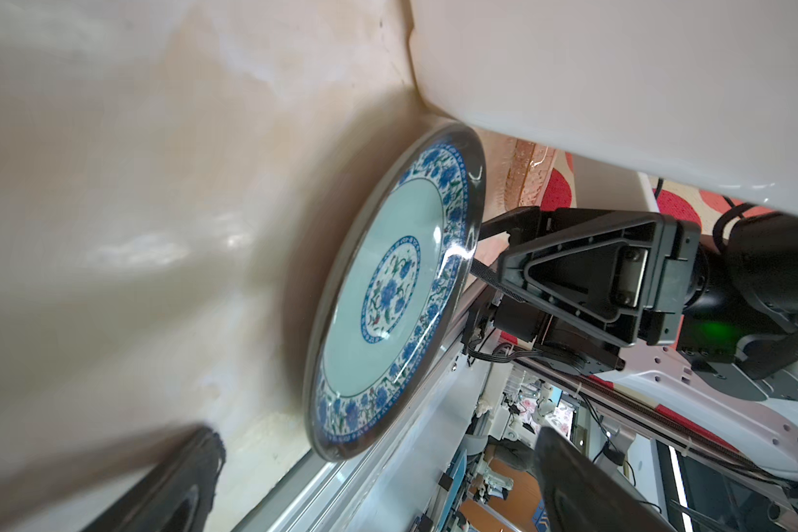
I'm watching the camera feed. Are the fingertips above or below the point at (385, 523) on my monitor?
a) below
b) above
b
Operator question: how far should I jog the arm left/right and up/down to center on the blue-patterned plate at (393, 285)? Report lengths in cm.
1 cm to the right; 0 cm up.
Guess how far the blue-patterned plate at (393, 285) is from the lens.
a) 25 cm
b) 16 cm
b
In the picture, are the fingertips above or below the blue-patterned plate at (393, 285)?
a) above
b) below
b
